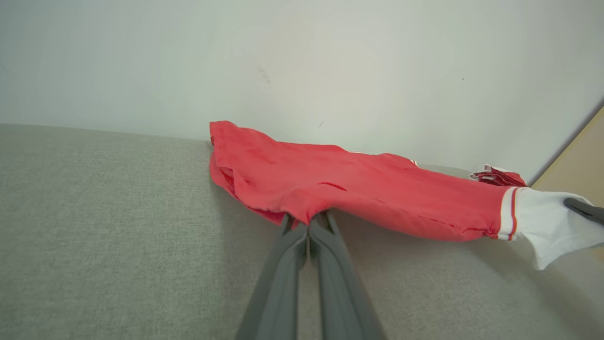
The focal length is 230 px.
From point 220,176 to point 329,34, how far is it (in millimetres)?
384

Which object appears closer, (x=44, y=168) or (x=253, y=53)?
(x=44, y=168)

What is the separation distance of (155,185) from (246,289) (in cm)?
13.7

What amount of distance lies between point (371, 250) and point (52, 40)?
56.3 cm

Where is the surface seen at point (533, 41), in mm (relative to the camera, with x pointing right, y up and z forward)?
(673, 348, 628)

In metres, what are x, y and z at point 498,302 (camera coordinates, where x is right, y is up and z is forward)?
(0.193, -0.136, 0.216)

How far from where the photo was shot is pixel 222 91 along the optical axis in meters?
0.472

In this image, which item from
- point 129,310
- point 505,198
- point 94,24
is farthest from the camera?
point 94,24

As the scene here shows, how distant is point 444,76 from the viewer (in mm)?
613

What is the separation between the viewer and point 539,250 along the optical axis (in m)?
0.221

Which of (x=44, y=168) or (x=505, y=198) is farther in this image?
(x=505, y=198)

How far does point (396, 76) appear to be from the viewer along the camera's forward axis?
0.574 meters

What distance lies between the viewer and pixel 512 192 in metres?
0.264

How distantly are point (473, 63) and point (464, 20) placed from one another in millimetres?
133

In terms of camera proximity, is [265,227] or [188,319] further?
[265,227]

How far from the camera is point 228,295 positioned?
15.5 centimetres

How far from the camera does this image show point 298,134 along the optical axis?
58.0cm

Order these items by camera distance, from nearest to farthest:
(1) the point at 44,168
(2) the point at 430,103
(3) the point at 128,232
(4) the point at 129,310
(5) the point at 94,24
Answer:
(4) the point at 129,310 → (3) the point at 128,232 → (1) the point at 44,168 → (5) the point at 94,24 → (2) the point at 430,103

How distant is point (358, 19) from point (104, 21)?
0.456 m

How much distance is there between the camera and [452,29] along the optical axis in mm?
542

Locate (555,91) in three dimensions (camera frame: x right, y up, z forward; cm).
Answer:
(90.7, 25.2, 77.4)

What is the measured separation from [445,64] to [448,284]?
0.581 metres

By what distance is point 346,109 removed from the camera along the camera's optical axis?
0.584m
